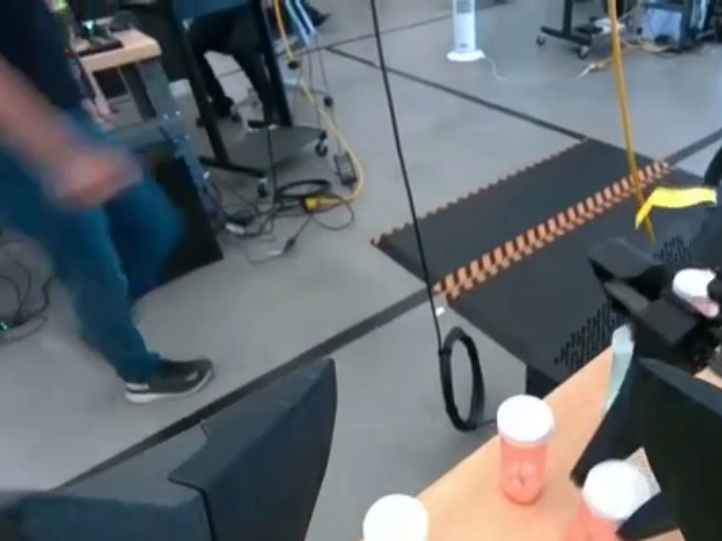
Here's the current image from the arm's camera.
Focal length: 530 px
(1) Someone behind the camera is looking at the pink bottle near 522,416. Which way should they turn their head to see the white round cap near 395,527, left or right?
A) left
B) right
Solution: A
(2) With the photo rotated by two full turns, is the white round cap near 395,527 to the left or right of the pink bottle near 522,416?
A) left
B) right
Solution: A
